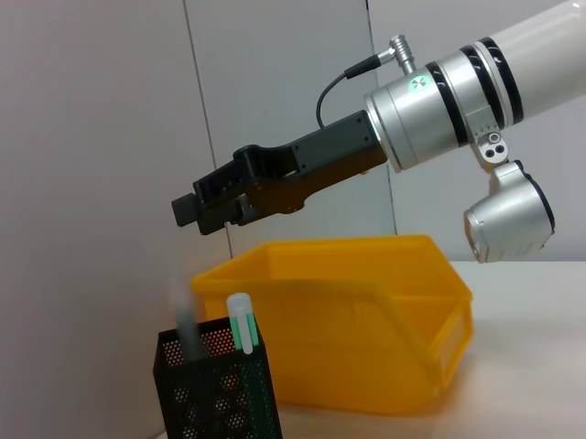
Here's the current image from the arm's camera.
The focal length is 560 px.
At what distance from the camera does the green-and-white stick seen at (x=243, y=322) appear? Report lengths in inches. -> About 13.7in.
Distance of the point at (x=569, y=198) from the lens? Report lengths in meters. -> Approximately 0.781m.
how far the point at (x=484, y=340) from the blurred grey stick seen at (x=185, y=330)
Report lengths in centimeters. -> About 31.4cm apart.
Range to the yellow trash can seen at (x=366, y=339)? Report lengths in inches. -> Around 17.0in.
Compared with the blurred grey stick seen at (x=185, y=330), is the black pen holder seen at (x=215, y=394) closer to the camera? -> Yes.
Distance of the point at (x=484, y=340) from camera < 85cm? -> Yes.
